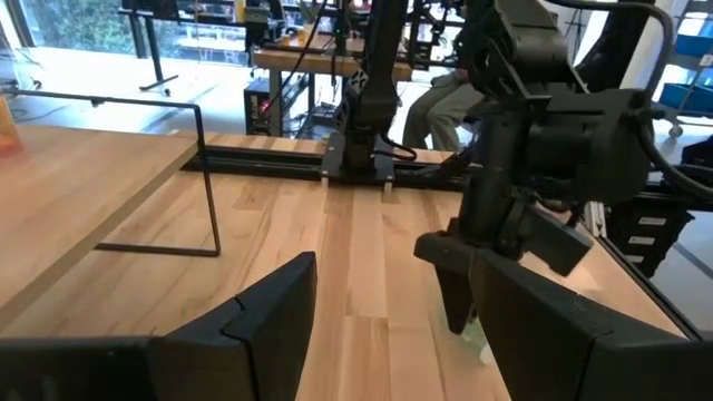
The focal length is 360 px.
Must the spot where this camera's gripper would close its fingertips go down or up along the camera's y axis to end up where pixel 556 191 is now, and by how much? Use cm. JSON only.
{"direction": "up", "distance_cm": 2.9}

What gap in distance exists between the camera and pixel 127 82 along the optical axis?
3678 millimetres

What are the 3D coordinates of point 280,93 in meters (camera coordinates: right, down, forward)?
(-0.430, -0.597, 1.937)

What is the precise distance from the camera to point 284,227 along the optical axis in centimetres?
49.7

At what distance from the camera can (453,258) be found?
266 mm

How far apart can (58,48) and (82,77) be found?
3.362 ft

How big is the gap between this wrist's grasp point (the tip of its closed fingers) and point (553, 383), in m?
0.052

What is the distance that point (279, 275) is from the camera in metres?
0.086

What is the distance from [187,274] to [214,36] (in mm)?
4432

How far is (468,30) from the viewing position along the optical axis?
0.313 metres

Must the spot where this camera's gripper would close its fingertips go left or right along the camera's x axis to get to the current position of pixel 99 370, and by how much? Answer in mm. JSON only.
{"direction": "left", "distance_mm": 37}

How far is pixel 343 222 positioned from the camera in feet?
1.707

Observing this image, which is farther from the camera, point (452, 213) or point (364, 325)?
point (452, 213)

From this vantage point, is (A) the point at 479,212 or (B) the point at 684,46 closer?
(A) the point at 479,212

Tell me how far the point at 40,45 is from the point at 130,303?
5582 mm

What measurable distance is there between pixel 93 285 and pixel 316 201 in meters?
0.302

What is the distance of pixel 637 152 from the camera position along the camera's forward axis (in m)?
0.237

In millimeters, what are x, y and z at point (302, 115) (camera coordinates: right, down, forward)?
(-455, -700, 2845)

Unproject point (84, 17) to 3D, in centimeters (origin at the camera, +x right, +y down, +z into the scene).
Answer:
(-314.7, -213.0, 406.7)

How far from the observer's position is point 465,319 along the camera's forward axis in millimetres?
328

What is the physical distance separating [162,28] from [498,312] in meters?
4.926

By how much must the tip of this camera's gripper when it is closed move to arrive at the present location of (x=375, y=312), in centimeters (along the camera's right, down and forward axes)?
(0.7, 9.4, 26.8)

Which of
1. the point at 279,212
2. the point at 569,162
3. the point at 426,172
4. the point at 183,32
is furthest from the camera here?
the point at 183,32

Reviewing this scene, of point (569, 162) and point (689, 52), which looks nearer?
point (569, 162)

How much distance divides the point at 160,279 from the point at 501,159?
36.9cm

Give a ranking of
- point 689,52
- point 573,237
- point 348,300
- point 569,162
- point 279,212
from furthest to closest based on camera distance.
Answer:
point 689,52, point 279,212, point 348,300, point 573,237, point 569,162

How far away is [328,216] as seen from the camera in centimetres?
53.2
